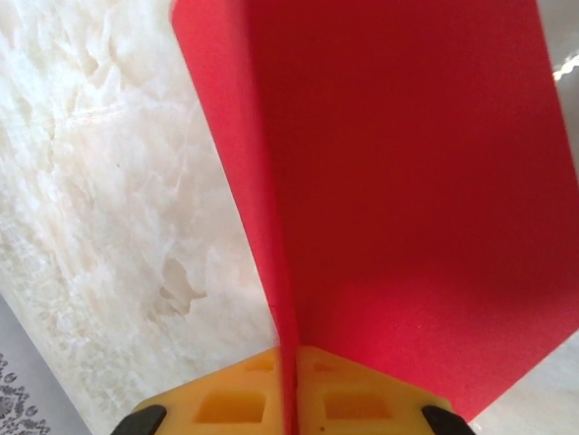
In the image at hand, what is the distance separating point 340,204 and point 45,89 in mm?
183

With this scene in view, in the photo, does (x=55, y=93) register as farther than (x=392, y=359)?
Yes

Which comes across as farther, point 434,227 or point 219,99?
point 219,99

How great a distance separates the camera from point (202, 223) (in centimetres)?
16.0

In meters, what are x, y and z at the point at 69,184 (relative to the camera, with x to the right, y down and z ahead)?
(-0.133, -0.020, 0.233)

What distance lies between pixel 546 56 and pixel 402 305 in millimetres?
68

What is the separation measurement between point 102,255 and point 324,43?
208 mm

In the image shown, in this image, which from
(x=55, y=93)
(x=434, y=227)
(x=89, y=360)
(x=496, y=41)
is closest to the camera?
(x=496, y=41)

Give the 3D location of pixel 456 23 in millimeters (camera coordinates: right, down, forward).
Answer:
(33, -38, 75)

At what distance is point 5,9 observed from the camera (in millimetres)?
195

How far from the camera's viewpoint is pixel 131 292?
24.0 centimetres

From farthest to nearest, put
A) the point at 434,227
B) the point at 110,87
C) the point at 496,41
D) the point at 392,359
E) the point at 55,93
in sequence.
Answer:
the point at 55,93
the point at 110,87
the point at 392,359
the point at 434,227
the point at 496,41

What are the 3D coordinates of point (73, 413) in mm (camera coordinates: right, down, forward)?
(-329, 298, 585)

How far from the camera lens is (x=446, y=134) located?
3.33 inches

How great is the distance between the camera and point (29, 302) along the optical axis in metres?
0.454

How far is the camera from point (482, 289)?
3.64 inches

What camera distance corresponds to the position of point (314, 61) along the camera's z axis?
9.7cm

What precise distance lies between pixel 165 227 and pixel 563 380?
15.6 cm

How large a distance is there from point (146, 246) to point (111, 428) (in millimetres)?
361

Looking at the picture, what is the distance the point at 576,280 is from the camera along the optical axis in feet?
0.261

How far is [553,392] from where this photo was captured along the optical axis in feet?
0.303

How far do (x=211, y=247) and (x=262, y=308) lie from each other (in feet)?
0.108

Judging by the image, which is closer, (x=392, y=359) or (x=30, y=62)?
(x=392, y=359)
